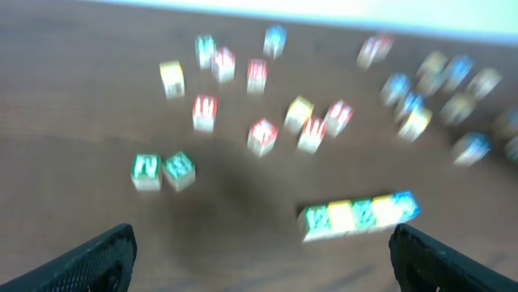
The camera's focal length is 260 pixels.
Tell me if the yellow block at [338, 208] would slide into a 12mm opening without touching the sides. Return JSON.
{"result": false}
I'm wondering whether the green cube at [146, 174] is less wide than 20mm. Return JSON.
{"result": false}
